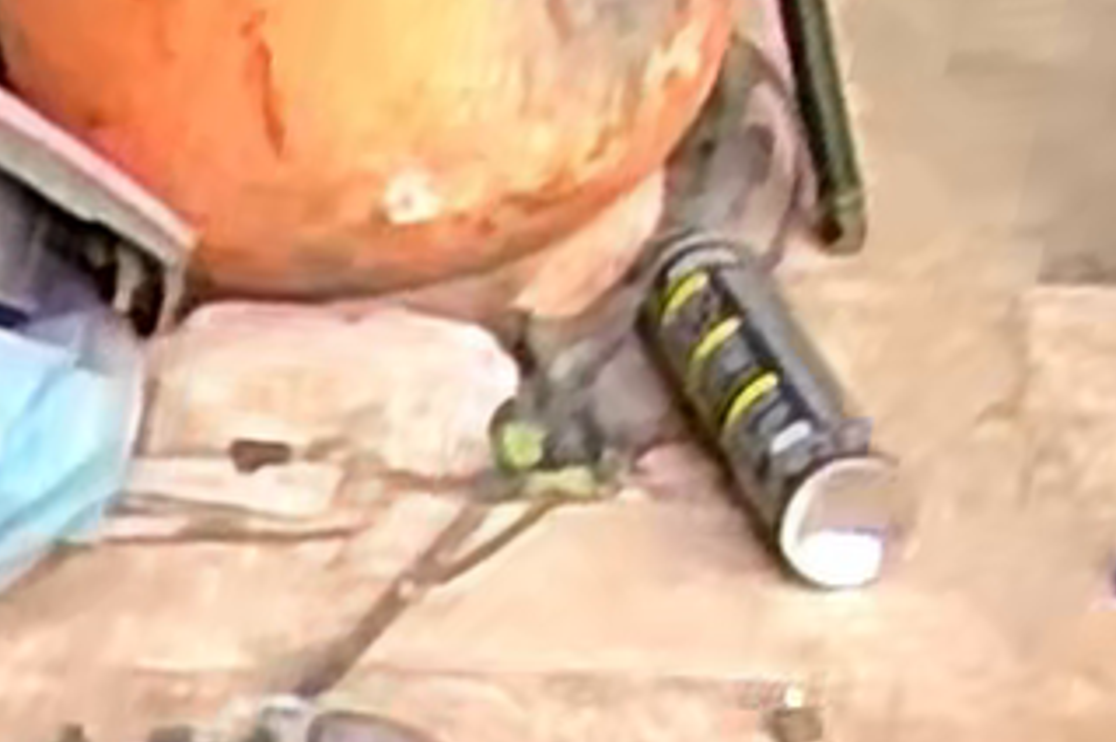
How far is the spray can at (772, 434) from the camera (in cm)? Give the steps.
Edges: (665, 249), (873, 583)
Actual span ≈ 15.2 cm
Span in pixels = sqrt((873 - 665)^2 + (583 - 249)^2) = 393 px
Focal length ≈ 2740 px
Distance from the camera = focal length * actual span / span in pixels = 2740 * 15.2 / 393 = 106.0 cm
